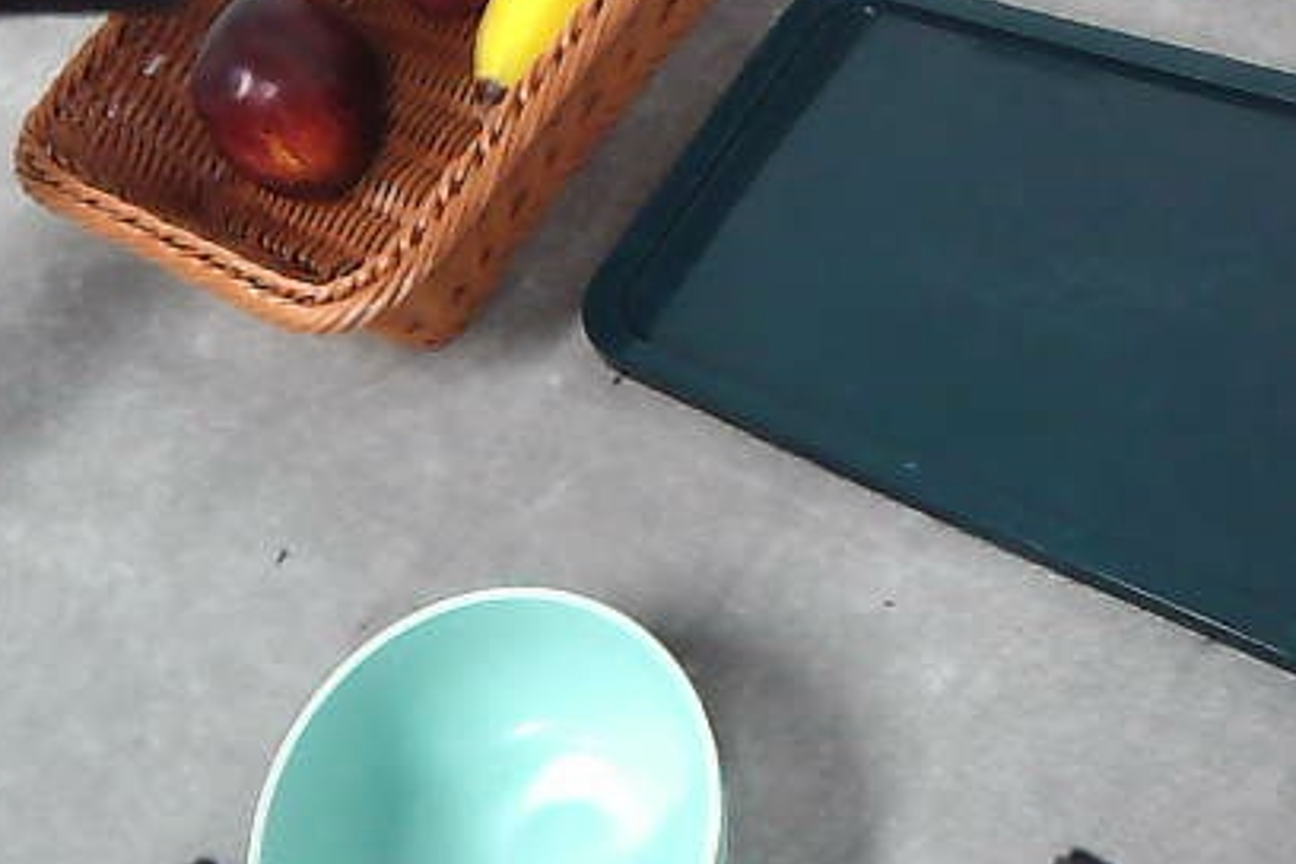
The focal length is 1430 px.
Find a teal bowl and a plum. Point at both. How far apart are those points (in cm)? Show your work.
Teal bowl: pixel (490, 837), depth ≈ 38.7 cm
Plum: pixel (284, 87), depth ≈ 47.8 cm
Offset across the image ≈ 24.5 cm
Depth offset = 47.8 - 38.7 = 9.1 cm
Distance = √(offset across the image² + depth offset²) = √(24.5² + 9.1²) = 26.1 cm
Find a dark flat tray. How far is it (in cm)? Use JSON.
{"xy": [1126, 309], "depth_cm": 39.7}
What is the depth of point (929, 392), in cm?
40.6
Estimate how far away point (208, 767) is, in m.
0.434
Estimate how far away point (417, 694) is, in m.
0.381
